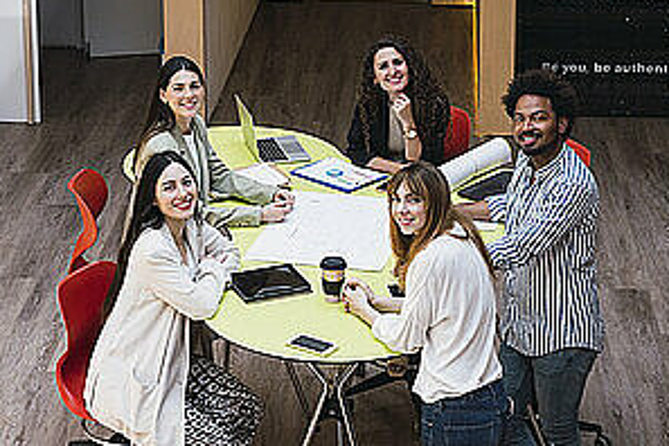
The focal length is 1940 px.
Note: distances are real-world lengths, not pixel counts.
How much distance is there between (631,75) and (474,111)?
101 cm

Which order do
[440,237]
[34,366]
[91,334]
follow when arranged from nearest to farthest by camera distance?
1. [440,237]
2. [91,334]
3. [34,366]

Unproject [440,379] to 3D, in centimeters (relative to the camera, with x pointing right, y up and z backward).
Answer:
(30, -44, -539)

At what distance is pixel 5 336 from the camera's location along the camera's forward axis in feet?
27.5

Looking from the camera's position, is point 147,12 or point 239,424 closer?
point 239,424

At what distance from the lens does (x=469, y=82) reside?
42.5 feet

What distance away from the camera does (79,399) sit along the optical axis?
20.6 feet

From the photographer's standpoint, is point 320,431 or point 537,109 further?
point 320,431

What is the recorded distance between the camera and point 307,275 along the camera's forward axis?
6528 millimetres

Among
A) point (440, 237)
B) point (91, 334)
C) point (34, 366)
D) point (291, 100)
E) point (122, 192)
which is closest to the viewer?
point (440, 237)

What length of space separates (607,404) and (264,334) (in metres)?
2.19

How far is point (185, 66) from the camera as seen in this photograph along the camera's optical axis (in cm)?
707

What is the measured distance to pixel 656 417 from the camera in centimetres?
759

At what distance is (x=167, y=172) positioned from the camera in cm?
585

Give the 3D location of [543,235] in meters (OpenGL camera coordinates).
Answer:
(0.66, -0.04, -6.08)

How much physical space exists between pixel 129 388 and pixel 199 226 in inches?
29.5

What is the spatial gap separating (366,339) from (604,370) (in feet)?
7.69

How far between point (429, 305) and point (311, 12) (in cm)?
1016

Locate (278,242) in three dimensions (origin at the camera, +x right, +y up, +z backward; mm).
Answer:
(-199, -68, -6835)

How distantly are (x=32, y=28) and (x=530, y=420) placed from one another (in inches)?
222

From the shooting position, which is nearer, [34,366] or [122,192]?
[34,366]

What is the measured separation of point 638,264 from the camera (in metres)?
9.32

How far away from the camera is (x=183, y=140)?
276 inches
